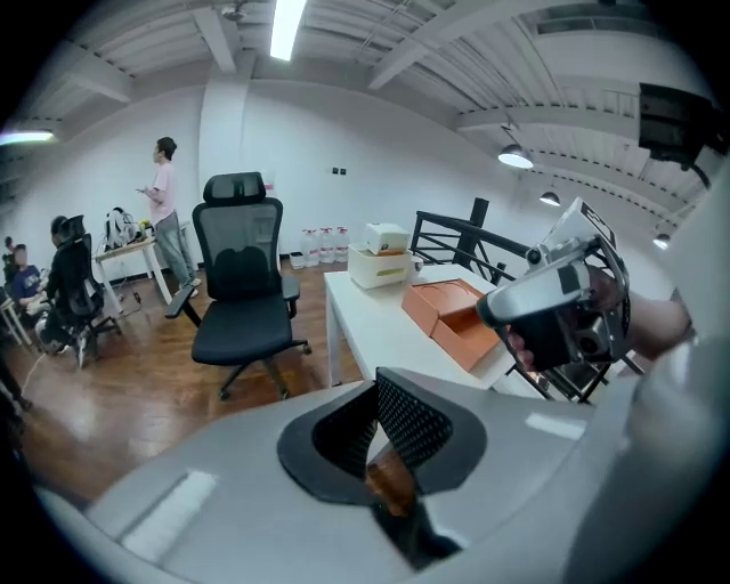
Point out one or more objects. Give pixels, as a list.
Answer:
- orange box (453, 319)

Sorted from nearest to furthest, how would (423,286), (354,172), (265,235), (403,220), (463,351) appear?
1. (463,351)
2. (423,286)
3. (265,235)
4. (354,172)
5. (403,220)

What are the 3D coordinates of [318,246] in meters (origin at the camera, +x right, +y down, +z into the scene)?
(-0.785, -0.668, 2.585)

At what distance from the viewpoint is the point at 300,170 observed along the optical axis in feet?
6.781

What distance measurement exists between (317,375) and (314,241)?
1.989 m

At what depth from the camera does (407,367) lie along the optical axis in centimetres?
34.9

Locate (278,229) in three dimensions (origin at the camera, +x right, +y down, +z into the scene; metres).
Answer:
(-0.543, -0.361, 0.937)

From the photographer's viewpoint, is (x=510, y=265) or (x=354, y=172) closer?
(x=354, y=172)

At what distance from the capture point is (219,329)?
712 millimetres

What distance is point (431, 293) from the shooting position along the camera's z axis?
509 millimetres

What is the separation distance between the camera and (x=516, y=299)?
98 mm

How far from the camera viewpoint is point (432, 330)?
1.386ft

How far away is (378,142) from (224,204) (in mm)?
2585

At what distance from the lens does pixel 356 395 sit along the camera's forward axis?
8.3 centimetres

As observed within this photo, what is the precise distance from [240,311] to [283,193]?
201.7 centimetres

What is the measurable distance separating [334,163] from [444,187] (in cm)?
213.7

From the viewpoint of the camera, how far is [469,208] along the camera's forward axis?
338.0 cm

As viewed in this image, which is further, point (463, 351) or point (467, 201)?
point (467, 201)
